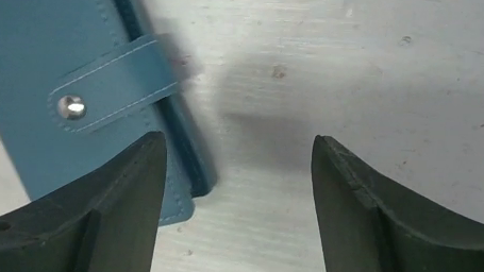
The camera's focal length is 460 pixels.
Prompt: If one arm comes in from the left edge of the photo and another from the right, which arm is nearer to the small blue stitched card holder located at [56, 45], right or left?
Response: left

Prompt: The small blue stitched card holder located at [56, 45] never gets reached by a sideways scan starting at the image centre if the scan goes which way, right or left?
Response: right

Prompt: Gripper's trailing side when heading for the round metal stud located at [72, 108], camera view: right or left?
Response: right

